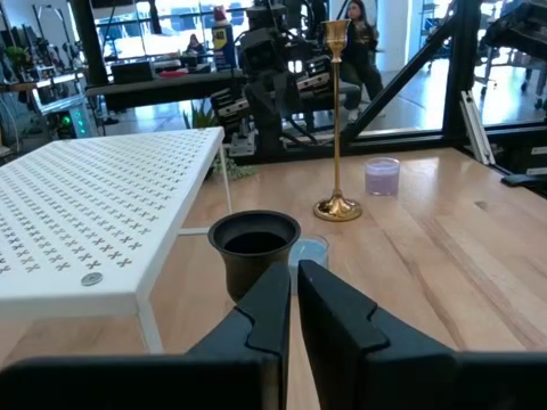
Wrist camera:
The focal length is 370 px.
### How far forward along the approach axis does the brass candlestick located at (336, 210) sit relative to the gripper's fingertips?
37.1 centimetres

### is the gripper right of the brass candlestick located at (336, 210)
no

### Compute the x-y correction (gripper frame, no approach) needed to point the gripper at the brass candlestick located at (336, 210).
9.9 centimetres right, 11.6 centimetres down

